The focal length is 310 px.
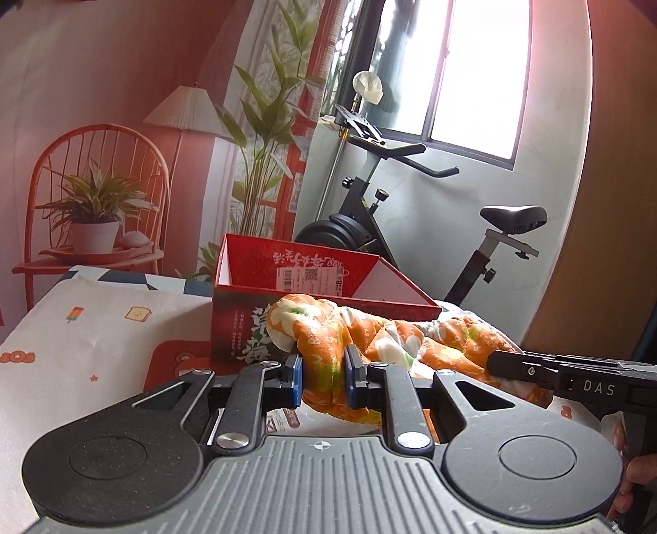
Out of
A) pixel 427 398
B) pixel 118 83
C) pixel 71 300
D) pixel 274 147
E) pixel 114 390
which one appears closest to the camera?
pixel 427 398

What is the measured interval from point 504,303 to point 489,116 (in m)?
0.913

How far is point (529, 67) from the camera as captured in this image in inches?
35.60

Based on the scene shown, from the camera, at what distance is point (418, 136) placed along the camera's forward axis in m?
1.449

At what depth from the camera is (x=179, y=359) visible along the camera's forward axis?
0.376m

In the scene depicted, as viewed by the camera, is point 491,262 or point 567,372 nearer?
point 567,372

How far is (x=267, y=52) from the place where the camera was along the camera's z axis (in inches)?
29.69

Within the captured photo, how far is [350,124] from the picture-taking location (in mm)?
1119

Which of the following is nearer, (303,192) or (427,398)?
(427,398)

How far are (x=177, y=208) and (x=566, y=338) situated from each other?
3.497ft

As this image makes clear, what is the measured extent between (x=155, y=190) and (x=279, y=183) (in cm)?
43.8

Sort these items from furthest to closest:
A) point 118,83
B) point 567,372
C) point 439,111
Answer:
point 439,111 → point 118,83 → point 567,372

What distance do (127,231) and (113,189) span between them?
123 mm

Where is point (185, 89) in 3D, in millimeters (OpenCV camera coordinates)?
(-365, -499, 644)

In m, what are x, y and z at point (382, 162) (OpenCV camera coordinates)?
(0.299, -0.585, 1.462)

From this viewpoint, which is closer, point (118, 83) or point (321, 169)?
point (118, 83)

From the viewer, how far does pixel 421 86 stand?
1.407 m

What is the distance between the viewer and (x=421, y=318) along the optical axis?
0.406 metres

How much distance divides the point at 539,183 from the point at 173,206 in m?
1.328

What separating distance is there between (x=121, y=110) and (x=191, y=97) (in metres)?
0.200

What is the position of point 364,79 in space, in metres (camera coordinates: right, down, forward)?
(0.231, -1.106, 1.444)

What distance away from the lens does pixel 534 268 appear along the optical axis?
1041mm

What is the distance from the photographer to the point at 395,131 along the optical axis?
60.36 inches
